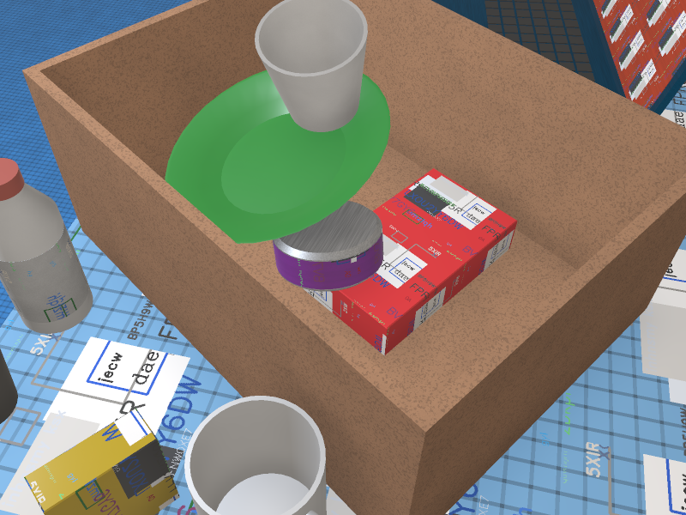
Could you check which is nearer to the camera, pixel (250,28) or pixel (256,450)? pixel (256,450)
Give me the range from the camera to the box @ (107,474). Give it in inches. 16.1 inches
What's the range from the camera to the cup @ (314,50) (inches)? 22.6 inches
